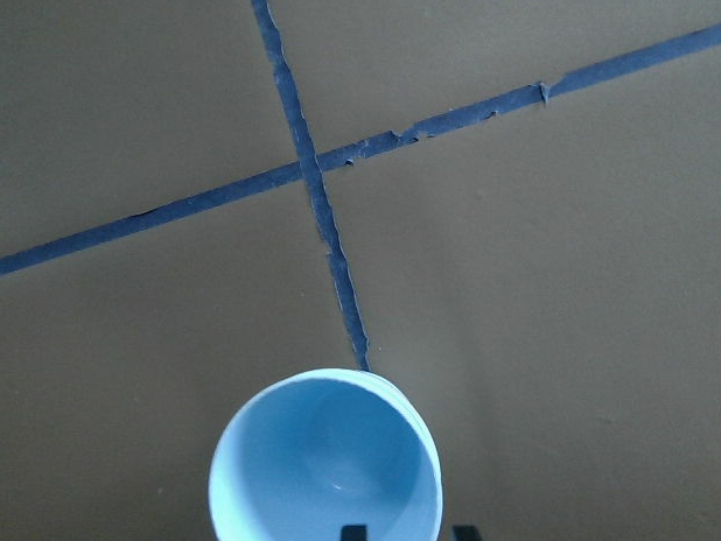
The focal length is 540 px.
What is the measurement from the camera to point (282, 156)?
0.290 m

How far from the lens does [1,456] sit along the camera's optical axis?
0.307 metres

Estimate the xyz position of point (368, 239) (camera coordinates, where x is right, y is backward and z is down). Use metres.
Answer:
(0.004, -0.283, -0.016)

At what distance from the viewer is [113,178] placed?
30.3 cm

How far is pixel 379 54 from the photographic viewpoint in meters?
0.285

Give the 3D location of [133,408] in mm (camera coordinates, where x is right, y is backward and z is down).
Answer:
(-125, -297, 76)

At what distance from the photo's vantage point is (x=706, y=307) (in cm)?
26.1

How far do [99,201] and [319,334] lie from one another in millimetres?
145

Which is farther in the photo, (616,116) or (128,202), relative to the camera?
(128,202)

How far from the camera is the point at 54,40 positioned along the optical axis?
31.0cm

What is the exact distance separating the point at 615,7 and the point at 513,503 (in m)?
0.254

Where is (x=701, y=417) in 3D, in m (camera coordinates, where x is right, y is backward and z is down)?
(0.165, -0.260, 0.072)

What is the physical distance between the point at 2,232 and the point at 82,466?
0.463 ft

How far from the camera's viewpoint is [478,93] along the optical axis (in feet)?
0.910

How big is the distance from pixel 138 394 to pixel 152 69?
0.181 meters

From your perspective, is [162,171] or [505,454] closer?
[505,454]

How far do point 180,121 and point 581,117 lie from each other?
21.3 centimetres

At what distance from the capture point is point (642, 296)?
0.265m

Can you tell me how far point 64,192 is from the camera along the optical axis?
30.6 centimetres

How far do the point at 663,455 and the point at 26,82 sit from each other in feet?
1.305
